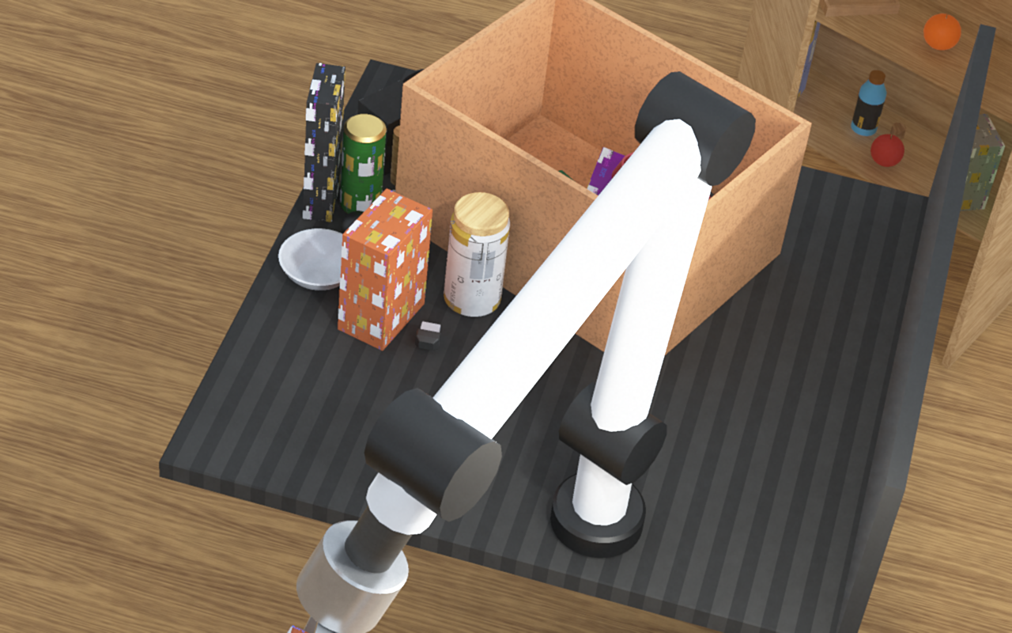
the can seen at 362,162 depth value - 2.79 m
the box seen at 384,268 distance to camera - 2.60 m
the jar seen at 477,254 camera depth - 2.67 m
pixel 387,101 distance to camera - 2.89 m
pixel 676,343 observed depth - 2.74 m
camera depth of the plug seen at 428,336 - 2.69 m
